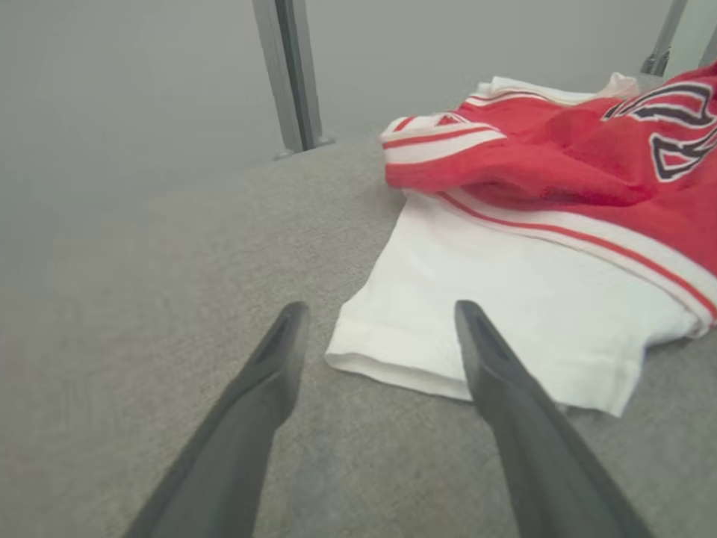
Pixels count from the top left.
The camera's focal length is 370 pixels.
**Question:** How do pixel (671, 227) and pixel (478, 104) compare, which is closer to the camera? Reply in plain English.
**Answer:** Pixel (671, 227) is nearer.

**Question:** How do pixel (205, 400) and pixel (333, 295) compare, which is closer to the camera? Reply in plain English.
**Answer:** Pixel (205, 400) is nearer.

**Question:** How do pixel (112, 204) and pixel (692, 218) compare, which is closer to the camera? Reply in plain English.
**Answer:** Pixel (692, 218) is nearer.

**Question:** Please determine how far apart pixel (671, 227) and pixel (333, 295) are. I need it in mm. No need to be exact. Reply in plain English.
**Answer:** ~137 mm

**Question:** please estimate depth for pixel (480, 504)
I need it in mm. No need to be exact. Reply in plain English.
**Answer:** The depth is 98 mm.

